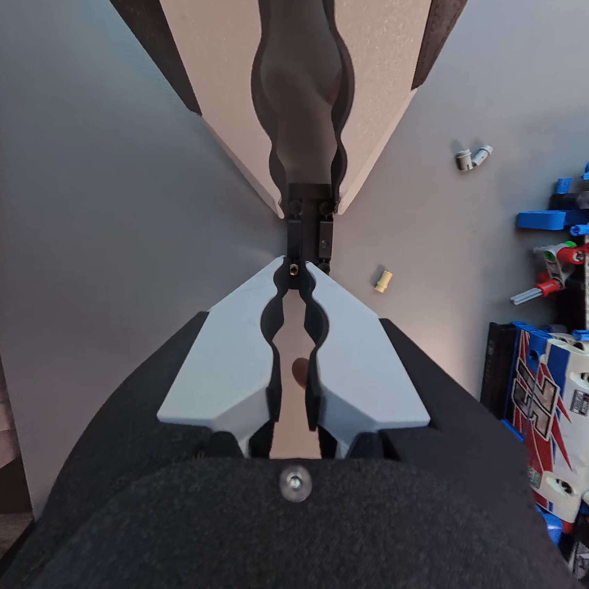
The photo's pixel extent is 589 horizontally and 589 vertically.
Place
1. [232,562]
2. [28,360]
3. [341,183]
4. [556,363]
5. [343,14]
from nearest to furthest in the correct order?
[232,562], [343,14], [341,183], [556,363], [28,360]

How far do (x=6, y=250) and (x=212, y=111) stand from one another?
0.506 feet

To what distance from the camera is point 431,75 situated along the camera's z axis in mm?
131

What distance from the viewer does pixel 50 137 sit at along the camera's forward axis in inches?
5.53

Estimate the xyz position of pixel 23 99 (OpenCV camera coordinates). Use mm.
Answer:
(-132, -96, 136)

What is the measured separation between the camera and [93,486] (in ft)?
0.176

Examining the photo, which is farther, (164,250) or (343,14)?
(164,250)

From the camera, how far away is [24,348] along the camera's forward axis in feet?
0.575

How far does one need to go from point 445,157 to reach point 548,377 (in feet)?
0.413

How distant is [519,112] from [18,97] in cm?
24.7

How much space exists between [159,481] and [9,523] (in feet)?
6.804

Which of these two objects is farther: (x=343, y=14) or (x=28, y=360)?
(x=28, y=360)

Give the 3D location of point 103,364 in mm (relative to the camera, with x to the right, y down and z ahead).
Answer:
(-120, 44, 178)

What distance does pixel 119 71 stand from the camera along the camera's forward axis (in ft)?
0.432

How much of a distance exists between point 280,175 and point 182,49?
2.16 inches

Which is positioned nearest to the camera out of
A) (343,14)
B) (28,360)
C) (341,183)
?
(343,14)

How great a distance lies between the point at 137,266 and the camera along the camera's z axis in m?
0.160

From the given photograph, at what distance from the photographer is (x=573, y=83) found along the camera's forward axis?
0.131m

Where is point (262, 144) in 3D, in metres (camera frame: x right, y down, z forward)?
(-0.012, -0.055, 0.101)

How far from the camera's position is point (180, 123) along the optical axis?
13.8 cm

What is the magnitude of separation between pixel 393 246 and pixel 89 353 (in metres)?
0.195

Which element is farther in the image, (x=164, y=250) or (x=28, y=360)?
(x=28, y=360)

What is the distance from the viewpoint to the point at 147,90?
13.4cm
